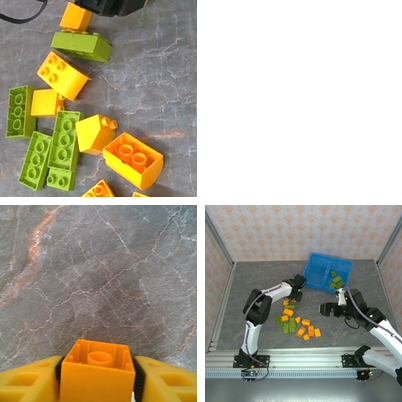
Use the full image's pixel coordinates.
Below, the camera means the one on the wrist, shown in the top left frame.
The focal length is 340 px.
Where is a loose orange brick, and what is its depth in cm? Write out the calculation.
Position in the image: (76, 16)
Edges: (63, 14), (88, 24)
Size in pixels = √((88 - 63)² + (24 - 14)²) = 27 px
True size ≈ 3.5 cm
Depth = focal length · true size / size in pixels = 340 · 3.5 / 27 = 44.1 cm
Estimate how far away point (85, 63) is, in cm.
40.5
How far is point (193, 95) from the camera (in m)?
0.32
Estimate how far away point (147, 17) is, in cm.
37.1
